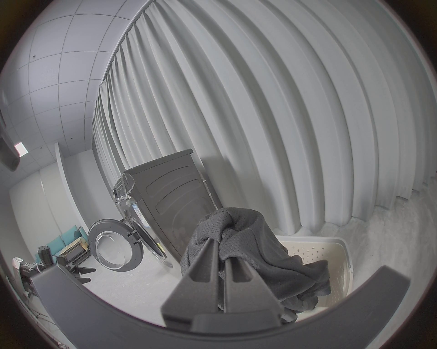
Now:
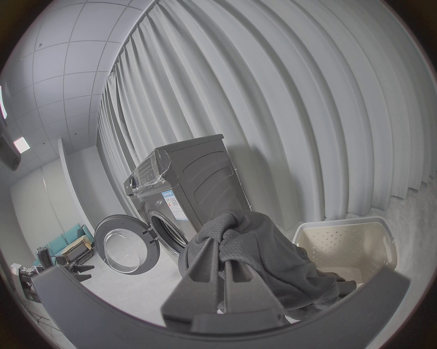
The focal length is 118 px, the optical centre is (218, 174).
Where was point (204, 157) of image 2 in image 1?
[169, 174]
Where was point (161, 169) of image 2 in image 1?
[127, 188]
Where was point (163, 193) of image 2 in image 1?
[132, 205]
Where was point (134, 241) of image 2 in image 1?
[121, 242]
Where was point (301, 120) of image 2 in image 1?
[267, 133]
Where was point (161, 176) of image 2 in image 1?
[127, 193]
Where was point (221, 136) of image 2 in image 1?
[190, 151]
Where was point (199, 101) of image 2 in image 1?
[177, 114]
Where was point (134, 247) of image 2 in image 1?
[121, 247]
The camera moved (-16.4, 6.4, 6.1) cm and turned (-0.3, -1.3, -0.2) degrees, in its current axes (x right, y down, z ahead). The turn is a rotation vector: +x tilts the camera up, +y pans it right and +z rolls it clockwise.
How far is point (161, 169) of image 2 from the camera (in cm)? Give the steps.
Same point in image 1: (127, 188)
Lens distortion: too large to triangulate
Depth by eye ~ 31.7 cm
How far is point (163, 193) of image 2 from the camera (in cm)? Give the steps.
Same point in image 1: (132, 205)
Lens distortion: too large to triangulate
Depth by eye ~ 36.1 cm
